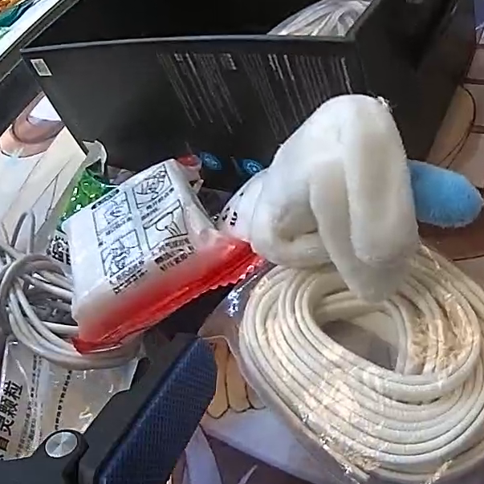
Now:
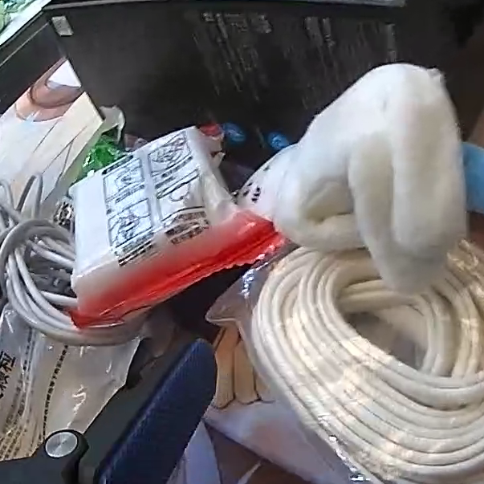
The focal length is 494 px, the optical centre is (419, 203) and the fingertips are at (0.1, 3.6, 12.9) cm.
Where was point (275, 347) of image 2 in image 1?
[260, 358]
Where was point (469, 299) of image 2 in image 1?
[433, 302]
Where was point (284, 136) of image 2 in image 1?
[257, 161]
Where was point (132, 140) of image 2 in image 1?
[115, 171]
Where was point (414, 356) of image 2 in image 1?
[389, 357]
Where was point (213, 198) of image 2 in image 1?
[196, 226]
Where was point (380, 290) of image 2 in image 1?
[350, 300]
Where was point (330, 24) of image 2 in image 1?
[289, 60]
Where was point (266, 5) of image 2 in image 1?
[230, 44]
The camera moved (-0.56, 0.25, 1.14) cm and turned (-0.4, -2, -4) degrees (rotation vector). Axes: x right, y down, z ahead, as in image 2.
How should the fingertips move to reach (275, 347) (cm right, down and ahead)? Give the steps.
Same point in image 1: (260, 358)
Lens distortion: too large to triangulate
Depth by eye ≈ 10.8 cm
Right of the camera ≈ -3.4 cm
Down from the camera ≈ 3.3 cm
From the fingertips = (right, down, depth) − fingertips = (-3.4, 3.3, 10.8) − (0.1, 3.6, 12.9) = (-3.5, -0.3, -2.1) cm
Between the fingers? maybe
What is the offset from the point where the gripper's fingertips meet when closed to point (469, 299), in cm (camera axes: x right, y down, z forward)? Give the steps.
Same point in image 1: (433, 302)
Lens distortion: small
Corrected for the turn = (433, 302) rotated by (0.4, 2, 4) degrees = (443, 300)
Disparity in x = 443 − 469 = -26 px
Pixels from centre = 443 − 419 = 24 px
Depth = (focal length × move right − pixels from centre × move ahead) ÷ disparity = (494 × (-0.56) − 24 × 1.14) ÷ (-26) = (-276.64 − 27.36) ÷ (-26) = -304 ÷ (-26) = 11.7 cm
Right of the camera = (x − centre x) × depth ÷ focal length = (469 − 419) × 11.7 ÷ 494 = 1.2 cm
Down from the camera = (y − centre y) × depth ÷ focal length = (299 − 203) × 11.7 ÷ 494 = 2.3 cm
From the fingertips = (right, down, depth) − fingertips = (1.2, 2.3, 11.7) − (0.1, 3.6, 12.9) = (1.1, -1.3, -1.2) cm
Between the fingers? maybe
